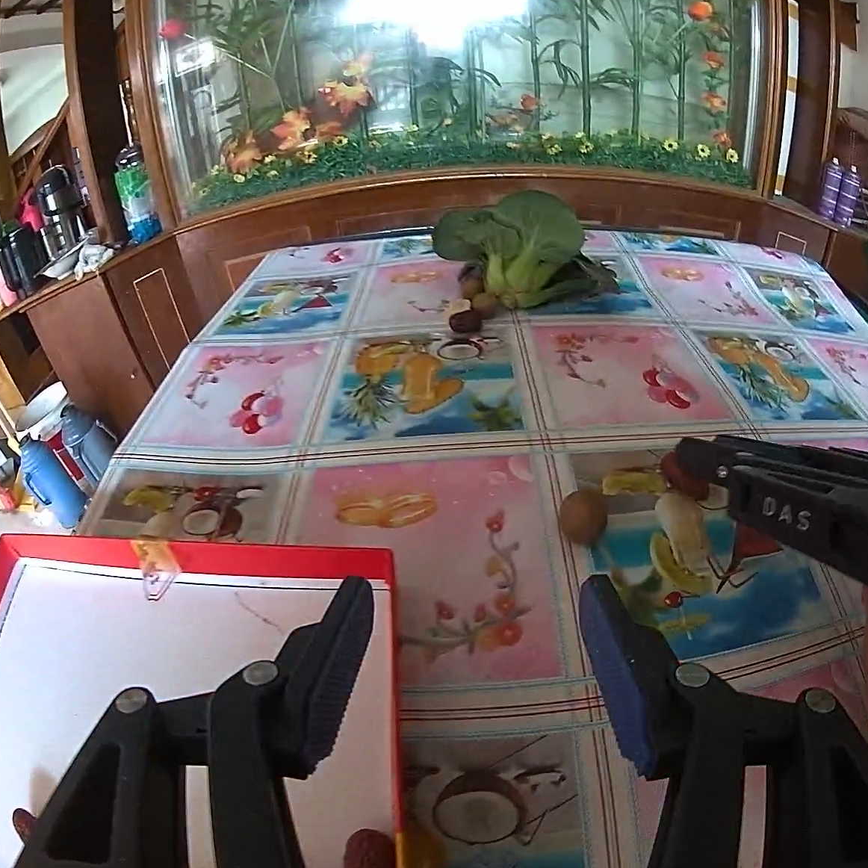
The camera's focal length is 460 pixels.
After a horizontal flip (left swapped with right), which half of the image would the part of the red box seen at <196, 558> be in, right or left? Right
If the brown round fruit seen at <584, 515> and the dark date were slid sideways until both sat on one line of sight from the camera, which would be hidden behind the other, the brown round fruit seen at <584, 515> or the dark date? The dark date
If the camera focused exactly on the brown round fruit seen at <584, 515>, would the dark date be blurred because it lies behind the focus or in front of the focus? Behind the focus
